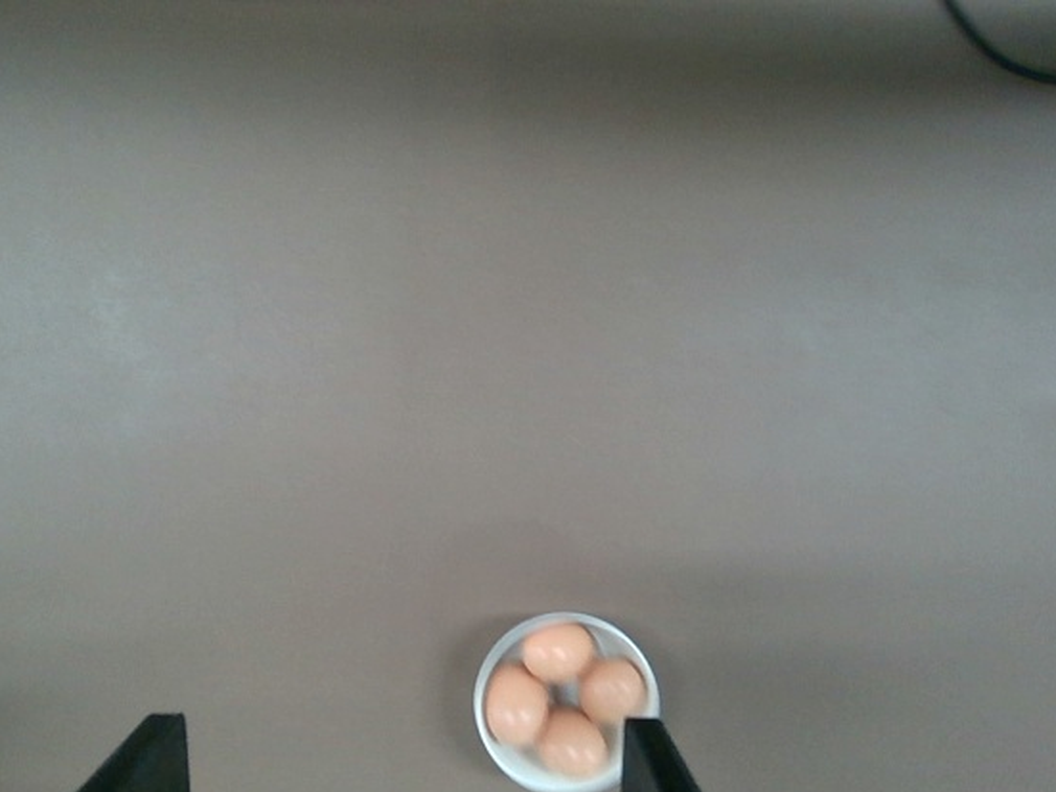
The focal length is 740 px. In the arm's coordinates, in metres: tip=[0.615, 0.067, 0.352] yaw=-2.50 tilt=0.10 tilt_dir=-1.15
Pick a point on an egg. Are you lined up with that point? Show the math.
Egg: pixel (560, 651)
Spot straight below the gripper: (430, 537)
Error right in the picture ≈ 0.083 m
Error up in the picture ≈ -0.069 m
Picture right, in the arm's axes = (cos(yaw), sin(yaw)) = (cos(-2.50), sin(-2.50)) = (-0.801, -0.598)
Picture up, in the arm's axes = (-sin(yaw), cos(yaw)) = (0.598, -0.801)
Move = error right * picture right + error up * picture up = 0.083 * (-0.801, -0.598) + (-0.069) * (0.598, -0.801) = (-0.108, 0.006) m
Goal = tip + move = (0.615, 0.067) + (-0.108, 0.006) = (0.507, 0.073) m
Distance to move = sqrt((-0.108)^2 + 0.006^2) = 0.108 m
Lined up (within 0.02 m)? 0.108 >= 0.02, so no
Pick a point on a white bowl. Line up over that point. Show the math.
White bowl: pixel (518, 762)
Spot straight below the gripper: (430, 537)
Error right in the picture ≈ 0.056 m
Error up in the picture ≈ -0.145 m
Picture right, in the arm's axes = (cos(yaw), sin(yaw)) = (cos(-2.50), sin(-2.50)) = (-0.801, -0.598)
Picture up, in the arm's axes = (-sin(yaw), cos(yaw)) = (0.598, -0.801)
Move = error right * picture right + error up * picture up = 0.056 * (-0.801, -0.598) + (-0.145) * (0.598, -0.801) = (-0.132, 0.083) m
Goal = tip + move = (0.615, 0.067) + (-0.132, 0.083) = (0.483, 0.150) m
Distance to move = sqrt((-0.132)^2 + 0.083^2) = 0.156 m
Already lined up (within 0.02 m)? 0.156 >= 0.02, so no
